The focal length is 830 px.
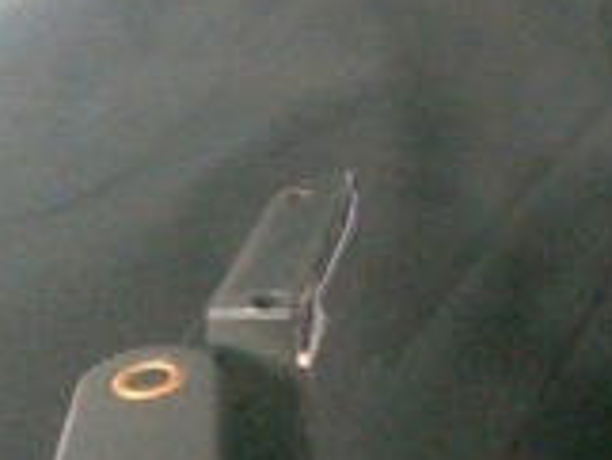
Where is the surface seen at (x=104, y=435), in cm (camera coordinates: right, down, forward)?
(-1.5, 1.5, 6.6)

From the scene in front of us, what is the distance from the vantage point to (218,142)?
16.9cm

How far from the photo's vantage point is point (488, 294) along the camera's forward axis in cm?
13.9

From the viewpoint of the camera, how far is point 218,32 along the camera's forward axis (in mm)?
178

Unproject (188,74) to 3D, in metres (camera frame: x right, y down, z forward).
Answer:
(-0.024, -0.033, 0.177)

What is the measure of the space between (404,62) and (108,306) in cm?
7.4

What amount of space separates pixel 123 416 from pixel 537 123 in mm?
106

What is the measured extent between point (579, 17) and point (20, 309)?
122 mm

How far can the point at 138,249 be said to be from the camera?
6.61 inches

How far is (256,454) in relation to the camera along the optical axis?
7.7cm

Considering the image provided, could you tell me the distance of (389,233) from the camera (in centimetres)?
15.1

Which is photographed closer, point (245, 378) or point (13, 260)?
point (245, 378)

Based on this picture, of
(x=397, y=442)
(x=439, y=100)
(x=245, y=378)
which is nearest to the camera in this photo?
(x=245, y=378)

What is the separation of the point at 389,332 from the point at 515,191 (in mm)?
34

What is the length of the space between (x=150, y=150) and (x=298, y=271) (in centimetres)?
9.8

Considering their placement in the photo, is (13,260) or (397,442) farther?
(13,260)

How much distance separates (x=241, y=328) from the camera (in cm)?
7.5

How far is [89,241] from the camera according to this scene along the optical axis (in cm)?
17.1

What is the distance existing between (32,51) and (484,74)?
9.8cm

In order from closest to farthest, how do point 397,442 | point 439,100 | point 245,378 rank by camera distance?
point 245,378 → point 397,442 → point 439,100

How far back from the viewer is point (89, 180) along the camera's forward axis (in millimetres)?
176

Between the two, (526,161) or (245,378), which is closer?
(245,378)

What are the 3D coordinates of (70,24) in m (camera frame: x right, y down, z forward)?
(-0.050, -0.045, 0.187)
